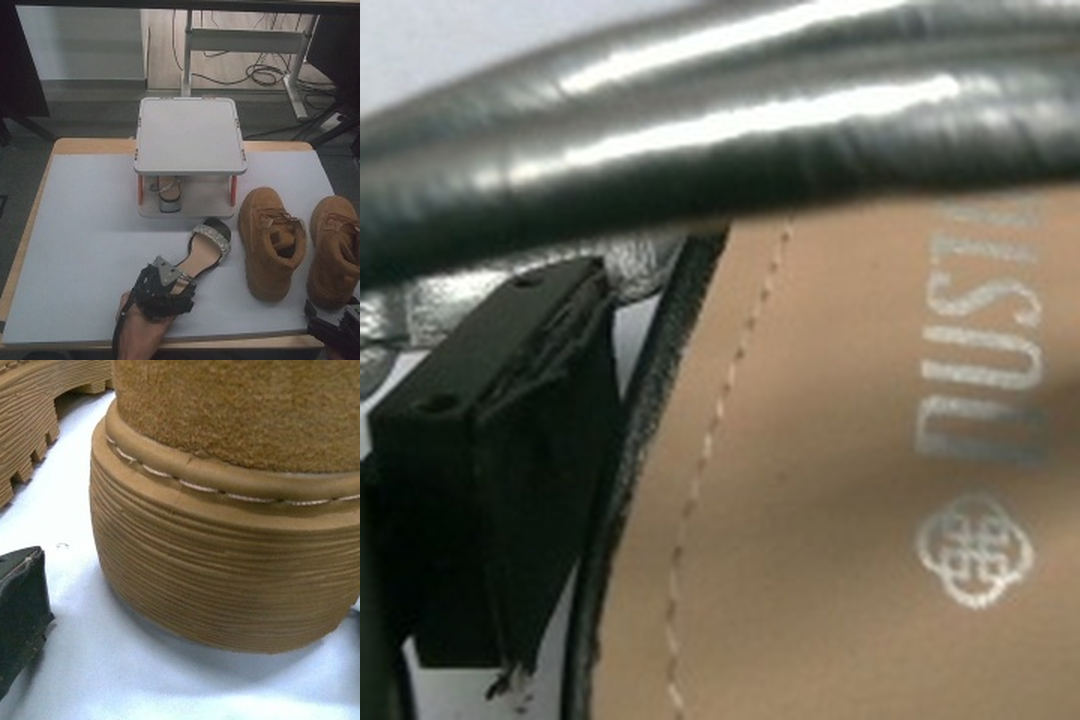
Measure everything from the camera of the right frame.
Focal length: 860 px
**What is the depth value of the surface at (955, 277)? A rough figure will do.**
67 mm

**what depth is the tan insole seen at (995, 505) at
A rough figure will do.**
57 mm

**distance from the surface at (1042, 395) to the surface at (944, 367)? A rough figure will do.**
8 mm

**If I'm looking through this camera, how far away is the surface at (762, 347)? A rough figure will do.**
65 mm

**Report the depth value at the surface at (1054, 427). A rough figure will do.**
59 mm

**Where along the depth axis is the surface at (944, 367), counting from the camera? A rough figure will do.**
63 mm

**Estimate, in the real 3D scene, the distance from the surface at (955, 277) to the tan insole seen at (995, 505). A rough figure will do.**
19 mm

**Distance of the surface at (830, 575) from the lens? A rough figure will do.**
56 mm

